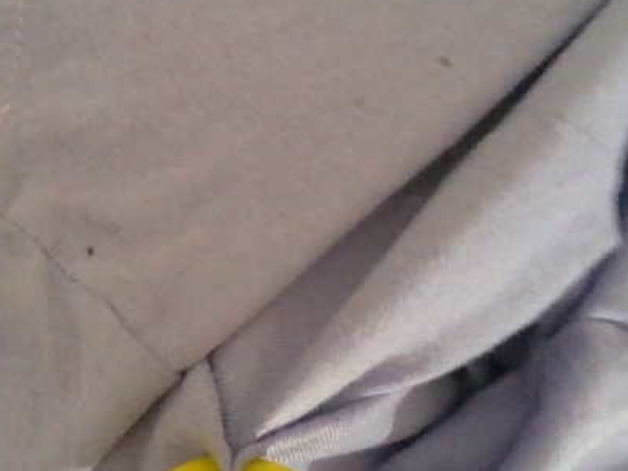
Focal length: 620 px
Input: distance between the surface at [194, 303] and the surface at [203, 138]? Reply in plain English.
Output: Straight line: 3.2 centimetres.
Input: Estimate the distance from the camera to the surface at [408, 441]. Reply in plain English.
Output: About 14.3 centimetres from the camera.
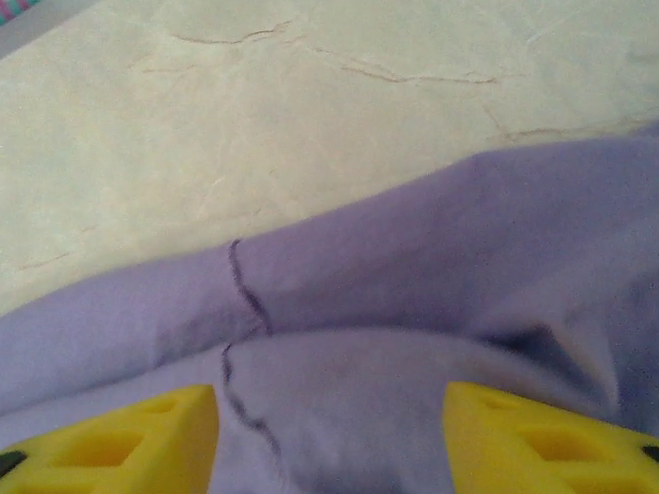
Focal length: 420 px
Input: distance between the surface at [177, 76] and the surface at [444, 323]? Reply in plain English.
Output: Straight line: 12.3 centimetres.
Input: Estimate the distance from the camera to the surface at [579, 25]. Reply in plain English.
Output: About 10.5 centimetres from the camera.
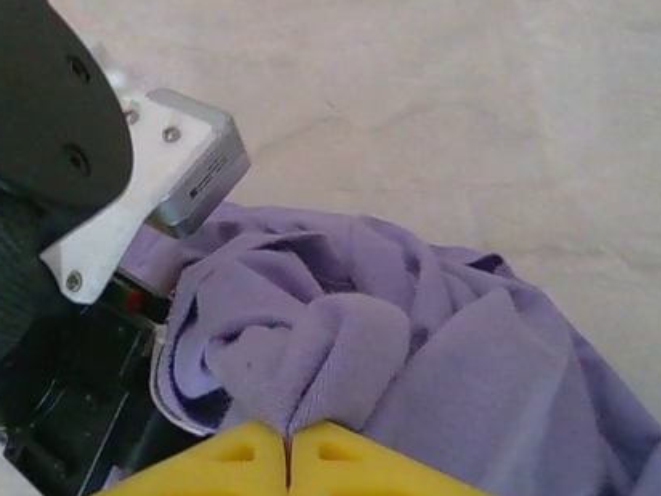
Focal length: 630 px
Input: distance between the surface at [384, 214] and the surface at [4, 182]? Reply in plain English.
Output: Straight line: 27.8 centimetres.
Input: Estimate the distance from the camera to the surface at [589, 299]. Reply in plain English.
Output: About 29.3 centimetres from the camera.
